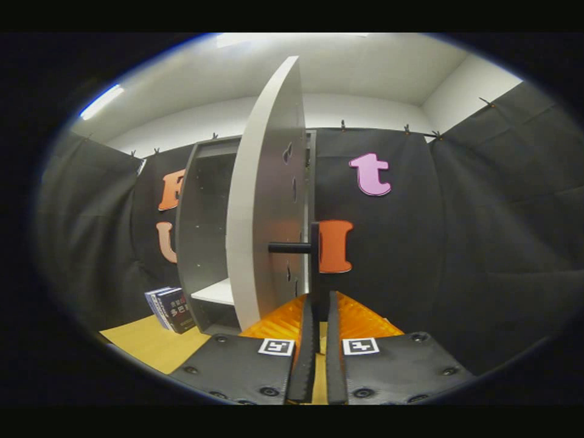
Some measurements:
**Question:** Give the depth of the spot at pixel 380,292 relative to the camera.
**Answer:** Close to 797 millimetres.

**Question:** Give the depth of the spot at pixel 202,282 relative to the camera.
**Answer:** Close to 605 millimetres.

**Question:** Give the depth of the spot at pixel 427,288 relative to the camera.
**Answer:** Close to 766 millimetres.

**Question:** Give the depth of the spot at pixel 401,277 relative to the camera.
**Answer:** Close to 801 millimetres.

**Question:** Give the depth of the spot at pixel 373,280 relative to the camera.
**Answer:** Close to 810 millimetres.

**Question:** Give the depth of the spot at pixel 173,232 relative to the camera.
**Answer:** Close to 1110 millimetres.

